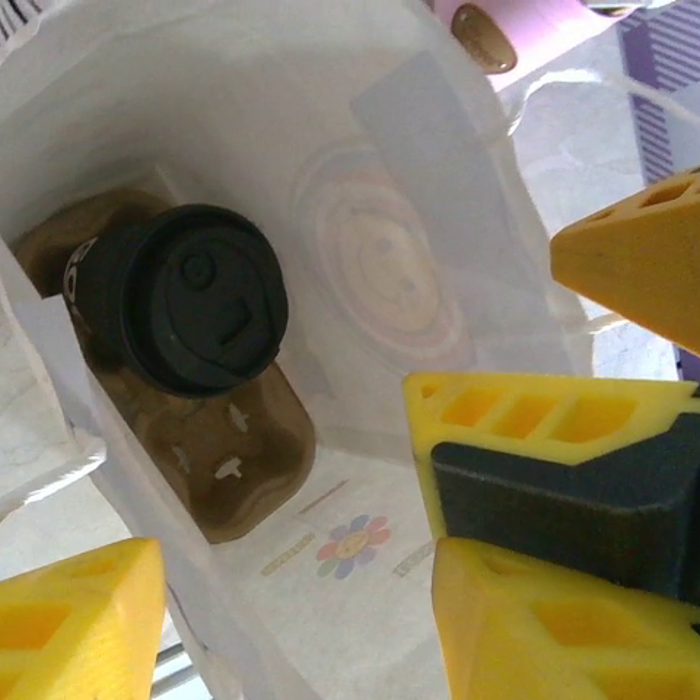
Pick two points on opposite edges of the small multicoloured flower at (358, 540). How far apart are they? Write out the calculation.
True span ≈ 3.9 cm
Edges: (319, 567), (387, 521)
Span in the image = √((387 − 319)² + (567 − 521)²) = 82 px
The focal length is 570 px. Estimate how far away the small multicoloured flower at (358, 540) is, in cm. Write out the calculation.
Depth = focal length × true span / span in the image = 570 × 3.9 / 82 = 27.1 cm
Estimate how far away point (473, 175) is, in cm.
18.2
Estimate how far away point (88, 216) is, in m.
0.328
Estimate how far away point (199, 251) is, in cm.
24.4
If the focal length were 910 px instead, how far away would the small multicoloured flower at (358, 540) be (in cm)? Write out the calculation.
Depth = focal length × true span / span in the image = 910 × 3.9 / 82 = 43.3 cm
